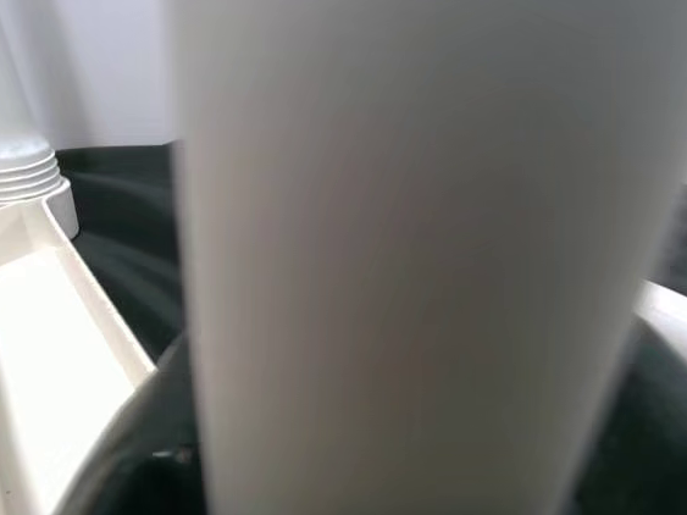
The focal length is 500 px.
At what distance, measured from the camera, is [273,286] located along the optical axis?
5.7cm

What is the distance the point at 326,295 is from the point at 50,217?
370mm

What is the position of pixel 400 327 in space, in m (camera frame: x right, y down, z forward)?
(0.006, 0.008, 0.055)

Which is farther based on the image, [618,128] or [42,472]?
[42,472]

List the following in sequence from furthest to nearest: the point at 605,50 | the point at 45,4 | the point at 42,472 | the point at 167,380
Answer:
1. the point at 45,4
2. the point at 42,472
3. the point at 167,380
4. the point at 605,50

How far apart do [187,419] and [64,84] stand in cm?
52.9

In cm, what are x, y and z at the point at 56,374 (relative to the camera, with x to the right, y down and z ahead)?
(-14.2, 5.8, 24.6)

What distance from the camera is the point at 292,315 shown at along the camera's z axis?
0.188ft

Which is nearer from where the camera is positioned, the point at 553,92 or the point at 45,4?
the point at 553,92

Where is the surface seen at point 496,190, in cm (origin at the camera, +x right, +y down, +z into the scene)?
(1.5, -0.7, 4.8)

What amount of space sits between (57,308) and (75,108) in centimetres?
28.0

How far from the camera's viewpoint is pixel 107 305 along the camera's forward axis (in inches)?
11.33

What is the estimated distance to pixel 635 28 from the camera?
0.04 metres

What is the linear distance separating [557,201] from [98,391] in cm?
24.1

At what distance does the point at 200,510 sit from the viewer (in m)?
0.06

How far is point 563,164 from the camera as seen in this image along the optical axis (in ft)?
0.15

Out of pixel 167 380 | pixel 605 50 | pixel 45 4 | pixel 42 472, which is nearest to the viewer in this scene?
pixel 605 50

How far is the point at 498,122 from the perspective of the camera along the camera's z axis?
46 millimetres

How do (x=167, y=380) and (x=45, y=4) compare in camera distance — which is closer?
(x=167, y=380)

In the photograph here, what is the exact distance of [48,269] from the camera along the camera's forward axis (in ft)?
1.14

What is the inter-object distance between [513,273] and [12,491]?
20.8 centimetres

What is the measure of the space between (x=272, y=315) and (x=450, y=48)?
0.113ft

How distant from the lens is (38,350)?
0.867 ft
